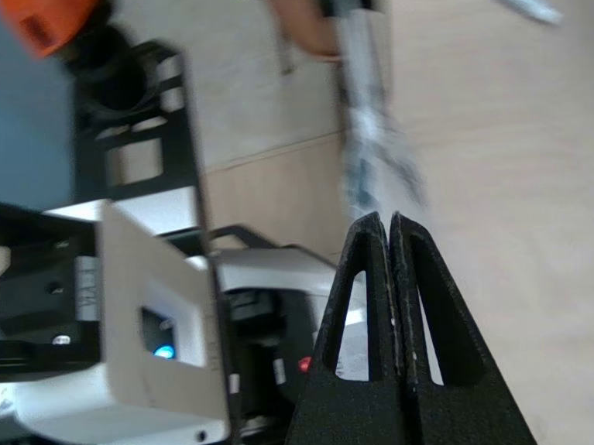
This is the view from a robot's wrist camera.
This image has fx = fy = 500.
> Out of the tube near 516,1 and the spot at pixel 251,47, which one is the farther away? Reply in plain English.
Comparing the tube near 516,1 with the spot at pixel 251,47, the object at greater depth is the spot at pixel 251,47.
